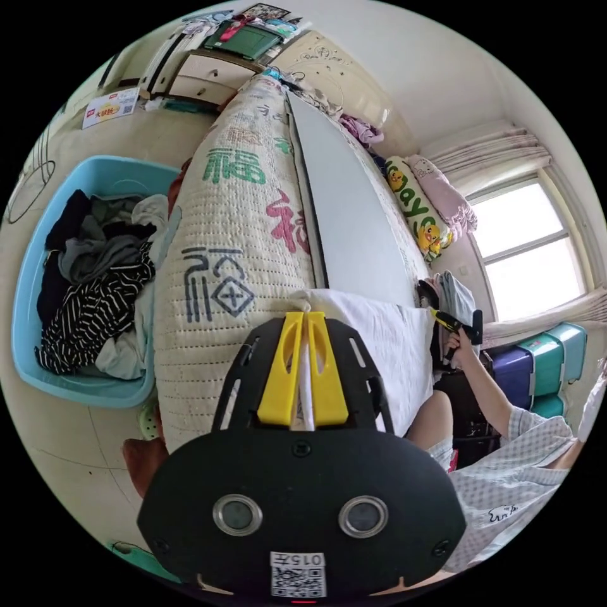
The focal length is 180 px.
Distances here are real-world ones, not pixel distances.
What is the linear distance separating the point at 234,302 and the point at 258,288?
0.114 ft

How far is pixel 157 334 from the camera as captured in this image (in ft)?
0.540

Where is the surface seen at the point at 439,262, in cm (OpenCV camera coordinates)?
(170.2, -61.0, 184.0)

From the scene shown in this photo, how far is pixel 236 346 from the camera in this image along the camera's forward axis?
17.4 cm

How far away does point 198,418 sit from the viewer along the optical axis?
13.8 centimetres

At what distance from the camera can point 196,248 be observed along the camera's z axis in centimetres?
18.1

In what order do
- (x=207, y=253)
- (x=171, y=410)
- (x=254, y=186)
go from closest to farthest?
1. (x=171, y=410)
2. (x=207, y=253)
3. (x=254, y=186)

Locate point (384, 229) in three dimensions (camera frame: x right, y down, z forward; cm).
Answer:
(32.0, -32.6, 63.4)

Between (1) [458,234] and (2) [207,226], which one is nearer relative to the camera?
(2) [207,226]

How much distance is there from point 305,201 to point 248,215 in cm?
15.0

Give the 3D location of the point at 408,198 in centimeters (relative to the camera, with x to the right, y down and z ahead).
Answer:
(103.7, -112.1, 139.7)

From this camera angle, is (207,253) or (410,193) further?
(410,193)

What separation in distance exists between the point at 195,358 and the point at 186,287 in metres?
0.077

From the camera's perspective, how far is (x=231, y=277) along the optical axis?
0.625 feet

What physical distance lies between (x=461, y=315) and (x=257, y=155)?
102.3 cm

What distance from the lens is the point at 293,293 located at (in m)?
0.235

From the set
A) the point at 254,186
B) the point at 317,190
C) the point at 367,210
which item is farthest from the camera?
the point at 367,210

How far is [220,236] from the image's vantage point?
0.197 meters

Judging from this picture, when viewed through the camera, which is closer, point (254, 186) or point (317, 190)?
point (254, 186)

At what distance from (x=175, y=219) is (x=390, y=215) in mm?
1089

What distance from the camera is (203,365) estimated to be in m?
0.155

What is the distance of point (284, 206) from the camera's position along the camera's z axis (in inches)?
11.16

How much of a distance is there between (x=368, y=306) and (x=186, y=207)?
0.333 m
